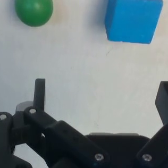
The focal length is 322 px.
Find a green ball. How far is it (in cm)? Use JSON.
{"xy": [34, 9], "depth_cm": 35.5}
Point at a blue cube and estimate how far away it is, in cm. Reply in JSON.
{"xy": [133, 19], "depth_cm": 34.8}
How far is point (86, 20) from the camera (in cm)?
40.6
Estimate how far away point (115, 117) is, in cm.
51.1
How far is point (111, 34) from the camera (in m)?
0.362
